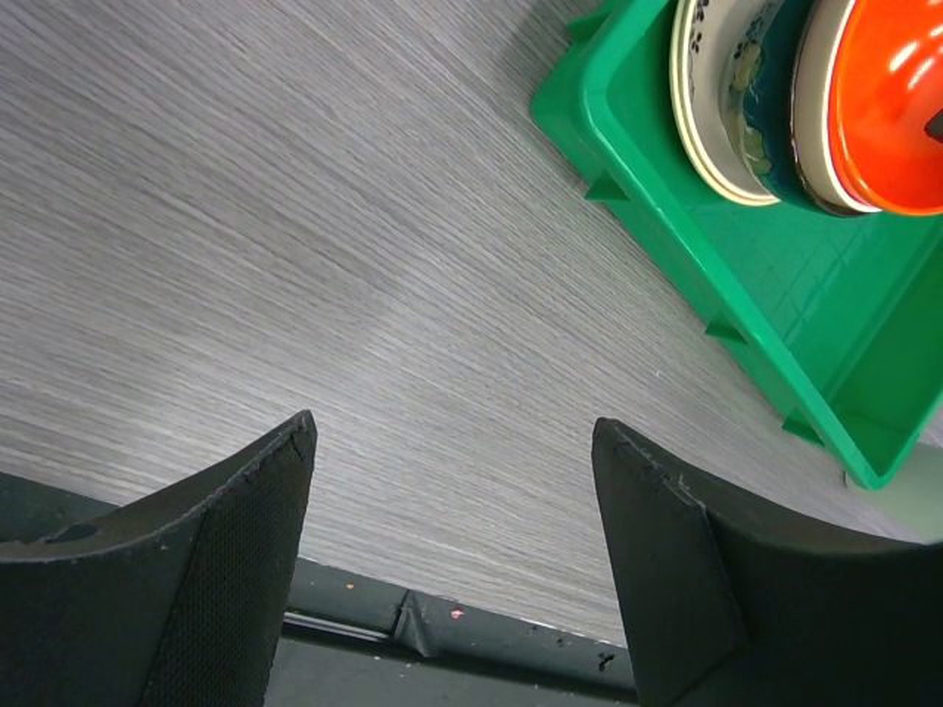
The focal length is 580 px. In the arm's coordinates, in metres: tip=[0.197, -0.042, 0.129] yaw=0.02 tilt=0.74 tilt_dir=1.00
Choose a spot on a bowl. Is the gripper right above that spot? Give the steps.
Bowl: at (886, 121)
Spot straight below the gripper: (337, 329)
Gap right in the image ≈ 0.212 m
Gap up in the image ≈ 0.087 m
Image right, in the arm's axes = (cos(yaw), sin(yaw)) = (cos(0.02), sin(0.02)) = (1.000, 0.020)
Image up, in the arm's axes = (-sin(yaw), cos(yaw)) = (-0.020, 1.000)
Move = gap right · image right + gap up · image up = 0.212 · (1.000, 0.020) + 0.087 · (-0.020, 1.000) = (0.210, 0.091) m
New position = tip + move = (0.197, -0.042) + (0.210, 0.091) = (0.407, 0.049) m
Distance to move = √(0.210² + 0.091²) = 0.229 m
Lined up (within 0.02 m)? 0.229 ≥ 0.02, so no
